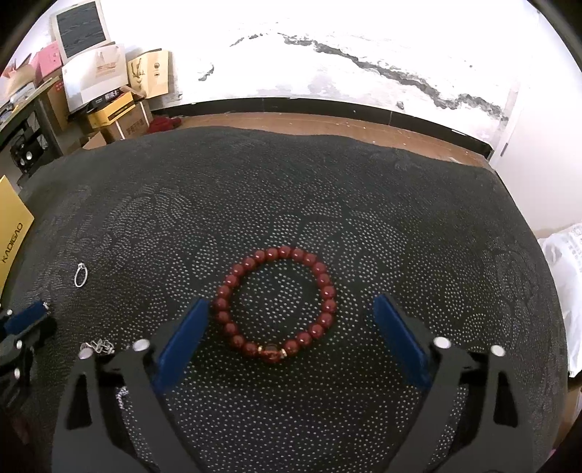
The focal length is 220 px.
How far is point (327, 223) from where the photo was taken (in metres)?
0.15

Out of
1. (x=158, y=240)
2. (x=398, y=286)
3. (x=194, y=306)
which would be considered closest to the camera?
(x=194, y=306)

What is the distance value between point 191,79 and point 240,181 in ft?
4.96

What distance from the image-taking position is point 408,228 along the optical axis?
0.488 ft

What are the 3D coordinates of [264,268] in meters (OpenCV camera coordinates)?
(-0.017, 0.018, 0.132)

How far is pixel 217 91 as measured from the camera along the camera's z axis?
117.8cm

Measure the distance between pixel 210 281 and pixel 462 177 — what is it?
0.27 meters

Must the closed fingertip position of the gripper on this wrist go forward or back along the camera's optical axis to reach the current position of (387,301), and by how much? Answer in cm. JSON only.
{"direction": "back", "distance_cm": 2.9}

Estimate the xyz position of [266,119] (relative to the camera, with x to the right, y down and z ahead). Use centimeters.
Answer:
(-15.5, -71.8, 120.2)

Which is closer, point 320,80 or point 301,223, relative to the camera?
point 301,223

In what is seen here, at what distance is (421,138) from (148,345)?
1495 mm

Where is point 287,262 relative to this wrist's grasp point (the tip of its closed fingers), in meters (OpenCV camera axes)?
(-0.004, -0.022, 0.005)

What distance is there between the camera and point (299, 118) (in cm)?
119.3

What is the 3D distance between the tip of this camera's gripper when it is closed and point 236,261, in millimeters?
42

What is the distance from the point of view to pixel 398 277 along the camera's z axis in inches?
4.97

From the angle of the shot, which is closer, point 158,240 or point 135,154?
point 158,240

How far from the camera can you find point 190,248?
14.0 centimetres

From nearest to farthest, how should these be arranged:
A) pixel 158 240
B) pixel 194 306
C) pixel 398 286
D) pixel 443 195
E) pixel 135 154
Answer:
1. pixel 194 306
2. pixel 398 286
3. pixel 158 240
4. pixel 443 195
5. pixel 135 154

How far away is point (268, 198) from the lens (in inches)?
6.55

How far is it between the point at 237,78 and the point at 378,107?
87.8 cm

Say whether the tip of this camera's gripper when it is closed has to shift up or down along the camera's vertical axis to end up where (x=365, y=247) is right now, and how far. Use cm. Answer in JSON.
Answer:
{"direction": "up", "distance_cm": 3.1}

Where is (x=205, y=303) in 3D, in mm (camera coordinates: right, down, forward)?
(-46, 34, 109)

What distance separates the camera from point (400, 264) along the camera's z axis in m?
0.13

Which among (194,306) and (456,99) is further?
(456,99)

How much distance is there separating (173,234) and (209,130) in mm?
161

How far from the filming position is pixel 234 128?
242mm

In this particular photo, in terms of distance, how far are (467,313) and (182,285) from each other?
0.18 meters
